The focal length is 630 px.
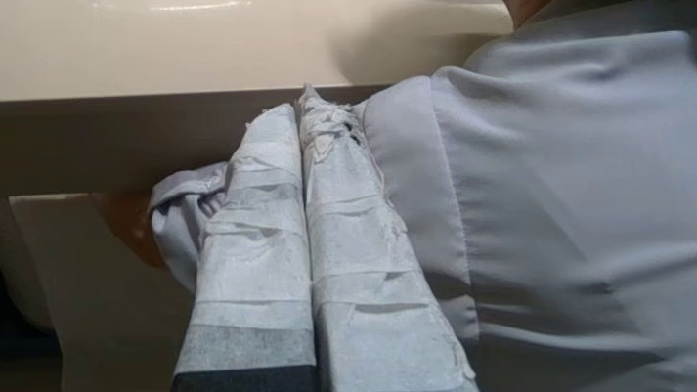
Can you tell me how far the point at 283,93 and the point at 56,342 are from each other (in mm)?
528

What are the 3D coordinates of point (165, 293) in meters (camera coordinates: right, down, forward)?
(-0.211, 0.113, 0.712)

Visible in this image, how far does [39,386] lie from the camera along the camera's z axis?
0.744 meters

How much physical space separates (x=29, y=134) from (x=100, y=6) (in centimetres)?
13.7

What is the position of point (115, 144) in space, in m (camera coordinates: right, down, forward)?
(-0.167, -0.037, 0.431)

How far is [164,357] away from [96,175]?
379 mm

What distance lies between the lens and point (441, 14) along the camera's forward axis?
0.517 meters

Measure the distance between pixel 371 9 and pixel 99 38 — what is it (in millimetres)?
220

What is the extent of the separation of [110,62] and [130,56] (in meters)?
0.015

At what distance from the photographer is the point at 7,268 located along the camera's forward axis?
69.5 centimetres

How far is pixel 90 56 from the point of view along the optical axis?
432mm

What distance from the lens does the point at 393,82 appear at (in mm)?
442

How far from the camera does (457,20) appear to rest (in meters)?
0.511

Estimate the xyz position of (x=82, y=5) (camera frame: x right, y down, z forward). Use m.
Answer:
(-0.219, -0.157, 0.485)

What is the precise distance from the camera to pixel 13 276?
702mm

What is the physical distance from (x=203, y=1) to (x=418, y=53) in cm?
18.1

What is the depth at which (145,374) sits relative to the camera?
765mm

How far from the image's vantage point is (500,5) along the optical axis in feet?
1.758
